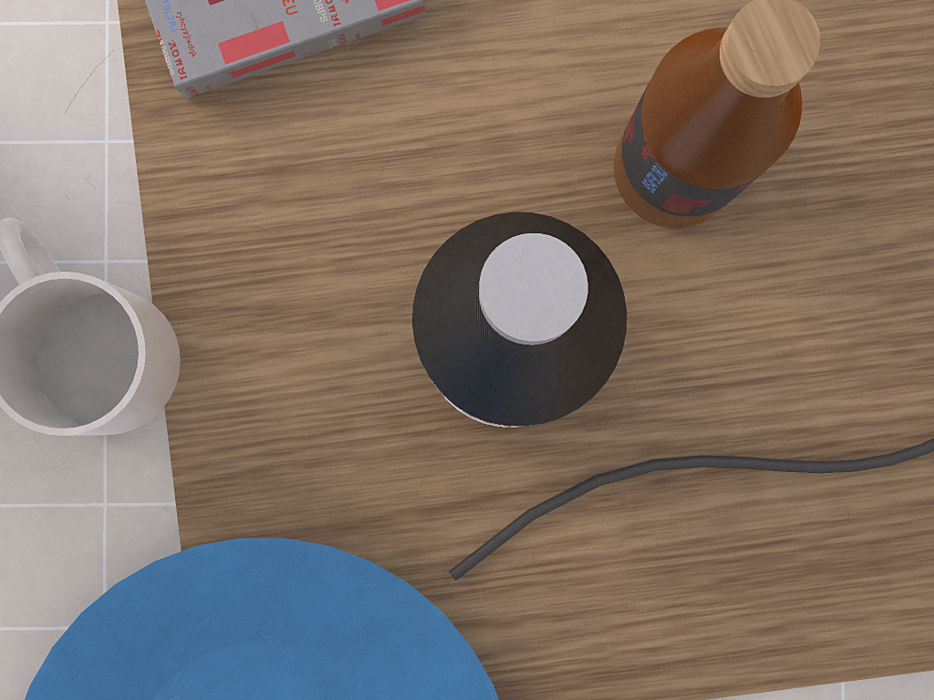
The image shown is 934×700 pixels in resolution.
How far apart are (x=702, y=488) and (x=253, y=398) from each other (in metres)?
0.22

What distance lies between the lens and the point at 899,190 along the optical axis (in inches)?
28.04

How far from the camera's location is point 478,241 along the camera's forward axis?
502 mm

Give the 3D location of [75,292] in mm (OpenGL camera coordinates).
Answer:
(-181, 27, -683)

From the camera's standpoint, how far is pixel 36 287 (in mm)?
640

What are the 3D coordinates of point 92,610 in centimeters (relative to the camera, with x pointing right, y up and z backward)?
(-17.1, -11.9, -67.8)

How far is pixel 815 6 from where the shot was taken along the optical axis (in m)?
0.72

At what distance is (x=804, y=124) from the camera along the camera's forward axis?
714mm

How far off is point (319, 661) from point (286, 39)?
0.29 metres

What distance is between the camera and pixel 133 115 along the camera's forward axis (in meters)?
0.71

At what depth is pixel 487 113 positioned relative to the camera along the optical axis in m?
0.71

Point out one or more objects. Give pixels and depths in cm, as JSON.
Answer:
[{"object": "mug", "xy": [78, 347], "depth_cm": 70.5}]

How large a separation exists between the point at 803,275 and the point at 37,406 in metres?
0.36

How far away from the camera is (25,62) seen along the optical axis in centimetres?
71.7

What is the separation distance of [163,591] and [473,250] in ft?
0.91
